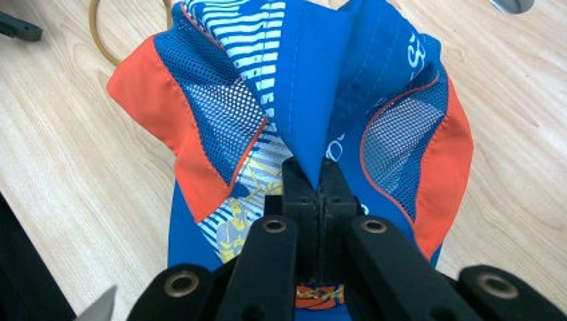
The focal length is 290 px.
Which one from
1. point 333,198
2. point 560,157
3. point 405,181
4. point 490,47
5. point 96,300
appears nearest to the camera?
point 333,198

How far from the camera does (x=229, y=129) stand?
5.14 inches

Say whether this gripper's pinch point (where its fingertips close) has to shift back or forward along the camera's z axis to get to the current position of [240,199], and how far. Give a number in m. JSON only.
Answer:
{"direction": "forward", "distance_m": 0.023}

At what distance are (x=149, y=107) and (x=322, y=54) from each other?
0.097 meters

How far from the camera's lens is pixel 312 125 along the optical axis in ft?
0.311

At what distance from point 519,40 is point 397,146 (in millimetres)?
262

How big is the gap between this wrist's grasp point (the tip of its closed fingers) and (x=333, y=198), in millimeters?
31

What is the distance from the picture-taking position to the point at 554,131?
27.0cm

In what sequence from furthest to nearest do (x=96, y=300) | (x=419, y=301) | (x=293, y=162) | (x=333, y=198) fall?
(x=96, y=300) > (x=293, y=162) > (x=333, y=198) > (x=419, y=301)

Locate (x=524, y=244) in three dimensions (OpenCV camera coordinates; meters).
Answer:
(0.205, 0.071, 0.245)

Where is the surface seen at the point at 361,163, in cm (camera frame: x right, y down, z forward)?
(3.9, 0.2, 14.4)

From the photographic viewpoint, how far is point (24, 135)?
267 millimetres

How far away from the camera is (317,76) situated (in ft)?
0.315

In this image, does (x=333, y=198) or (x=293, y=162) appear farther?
(x=293, y=162)

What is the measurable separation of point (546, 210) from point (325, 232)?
27.9cm

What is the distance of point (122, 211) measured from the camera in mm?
250

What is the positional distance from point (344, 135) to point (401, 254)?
8.3 cm

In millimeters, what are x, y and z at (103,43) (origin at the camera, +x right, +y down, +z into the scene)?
(-181, -118, 291)

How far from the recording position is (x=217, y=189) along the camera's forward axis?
13.9 centimetres

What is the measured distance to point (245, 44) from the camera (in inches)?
3.82

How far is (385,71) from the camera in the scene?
11.7 cm

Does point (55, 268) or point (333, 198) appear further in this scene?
point (55, 268)

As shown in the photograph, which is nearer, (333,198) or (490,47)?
(333,198)

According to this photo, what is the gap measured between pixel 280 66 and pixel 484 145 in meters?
0.253

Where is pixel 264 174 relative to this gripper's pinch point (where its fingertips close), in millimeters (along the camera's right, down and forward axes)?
(-17, 0, 18)

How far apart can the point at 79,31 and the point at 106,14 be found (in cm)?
3.2

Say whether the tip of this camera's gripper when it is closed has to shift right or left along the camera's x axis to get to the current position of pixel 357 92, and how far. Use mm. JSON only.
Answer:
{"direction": "right", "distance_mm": 22}
